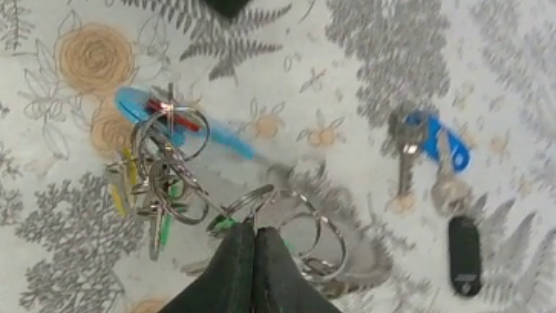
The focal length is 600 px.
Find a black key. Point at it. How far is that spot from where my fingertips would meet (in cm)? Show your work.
Where the fingertips would meet: at (255, 241), depth ~ 14.9 cm
Black key: at (464, 240), depth ~ 35.6 cm
Forward = object depth - fingertip depth = 35.6 - 14.9 = 20.7 cm
Right of the fingertips ~ 12.4 cm
Down from the fingertips ~ 2.5 cm
Straight-line distance = sqrt(forward**2 + right**2 + down**2) = sqrt(20.7**2 + 12.4**2 + 2.5**2) = 24.3 cm
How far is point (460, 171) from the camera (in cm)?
36.6
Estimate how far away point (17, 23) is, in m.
0.302
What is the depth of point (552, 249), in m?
0.379
